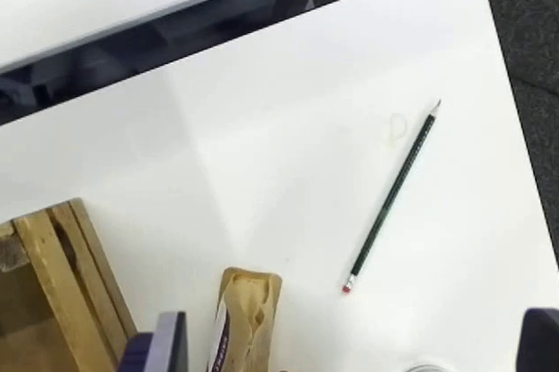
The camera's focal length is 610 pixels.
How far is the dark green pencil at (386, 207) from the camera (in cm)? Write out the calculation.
Actual size ≈ 18.9 cm
Edges: (344, 292), (439, 101)
Size in pixels = √((439 − 344)² + (292 − 101)²) = 213 px
Distance from the camera = focal length × actual size ÷ size in pixels = 610 × 18.9 ÷ 213 = 54.1 cm
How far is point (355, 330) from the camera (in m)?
0.573
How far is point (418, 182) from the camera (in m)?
0.546
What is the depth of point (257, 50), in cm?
53.0
